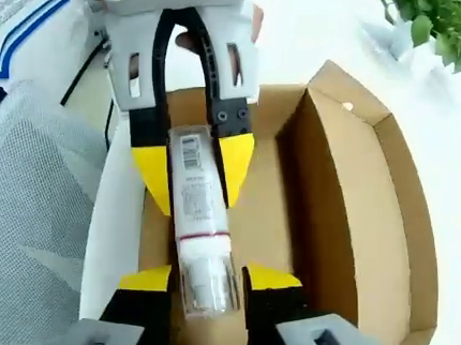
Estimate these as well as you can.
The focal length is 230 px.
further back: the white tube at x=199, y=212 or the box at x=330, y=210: The box
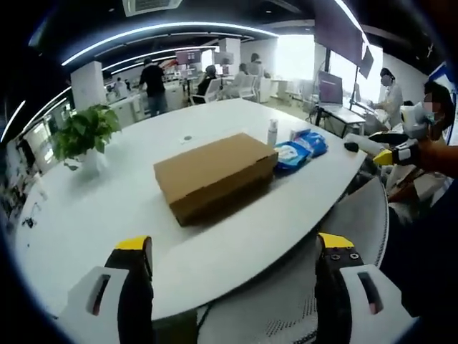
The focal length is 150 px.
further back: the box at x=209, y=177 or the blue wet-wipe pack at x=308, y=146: The blue wet-wipe pack
